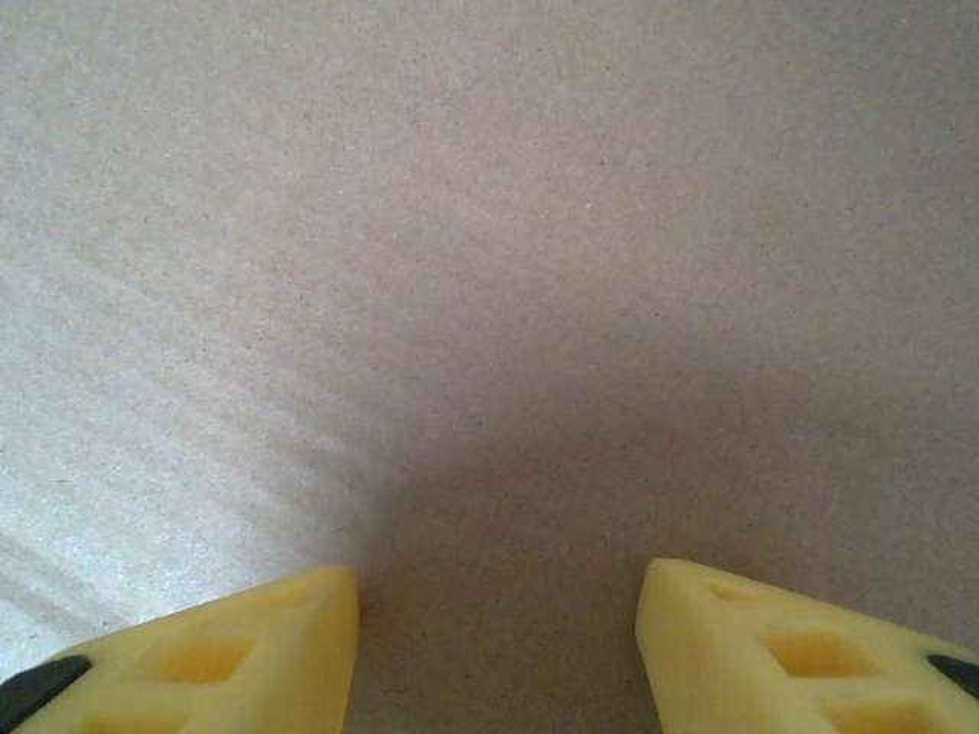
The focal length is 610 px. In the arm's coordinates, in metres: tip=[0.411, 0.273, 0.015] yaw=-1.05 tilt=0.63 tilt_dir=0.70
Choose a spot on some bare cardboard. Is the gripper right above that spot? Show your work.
Bare cardboard: pixel (490, 230)
Where the gripper would land: (506, 590)
Gap right in the image ≈ -0.001 m
Gap up in the image ≈ 0.061 m
Image right, in the arm's axes = (cos(yaw), sin(yaw)) = (cos(-1.05), sin(-1.05)) = (0.498, -0.867)
Image up, in the arm's axes = (-sin(yaw), cos(yaw)) = (0.867, 0.498)
Move = gap right × image right + gap up × image up = -0.001 × (0.498, -0.867) + 0.061 × (0.867, 0.498) = (0.052, 0.031) m
Goal = tip + move = (0.411, 0.273) + (0.052, 0.031) = (0.463, 0.304) m
Distance to move = √(0.052² + 0.031²) = 0.061 m
Lined up (within 0.02 m)? 0.061 ≥ 0.02, so no
